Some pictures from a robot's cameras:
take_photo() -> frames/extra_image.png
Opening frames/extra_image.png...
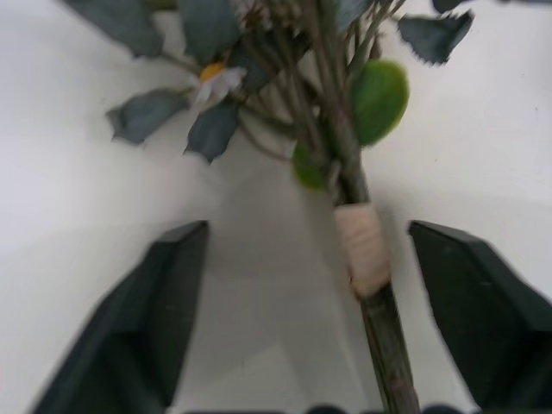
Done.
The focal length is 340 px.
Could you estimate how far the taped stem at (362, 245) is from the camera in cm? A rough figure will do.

roughly 9 cm

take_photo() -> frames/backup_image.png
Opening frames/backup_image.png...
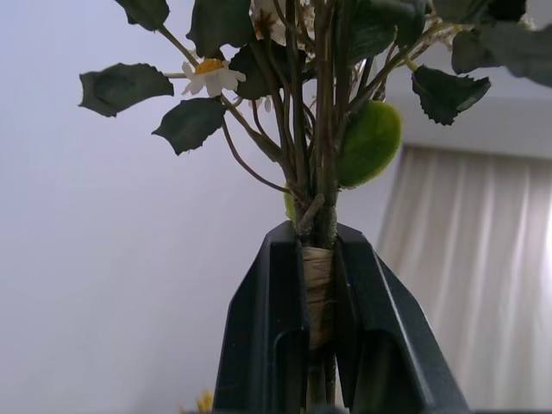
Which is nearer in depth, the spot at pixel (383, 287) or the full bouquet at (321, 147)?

the spot at pixel (383, 287)

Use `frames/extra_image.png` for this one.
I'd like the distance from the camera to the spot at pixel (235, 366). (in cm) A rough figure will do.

roughly 10 cm

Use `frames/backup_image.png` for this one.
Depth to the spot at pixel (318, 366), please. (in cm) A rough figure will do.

roughly 8 cm

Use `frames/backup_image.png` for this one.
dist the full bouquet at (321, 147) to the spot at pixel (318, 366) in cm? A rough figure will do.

roughly 6 cm

